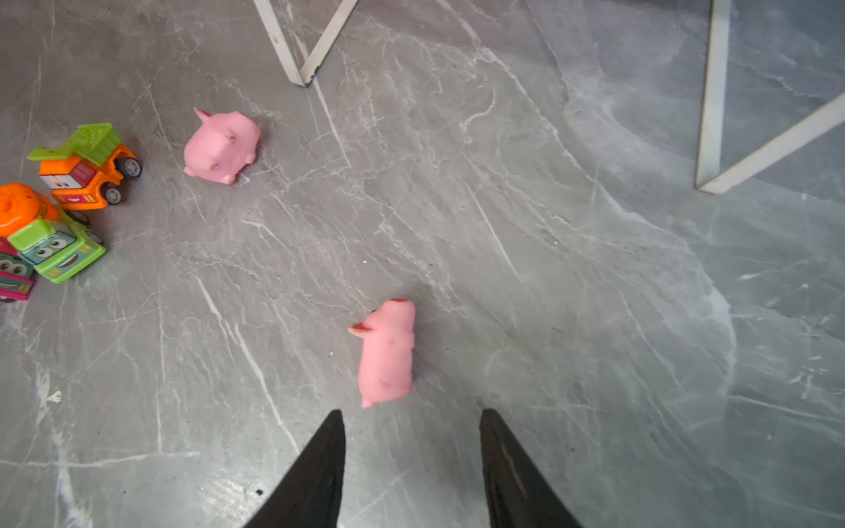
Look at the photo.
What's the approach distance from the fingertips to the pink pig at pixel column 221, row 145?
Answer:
0.127 meters
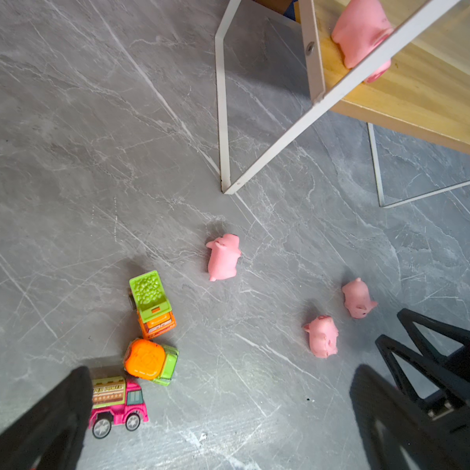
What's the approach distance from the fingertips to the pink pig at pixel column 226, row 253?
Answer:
0.164 meters
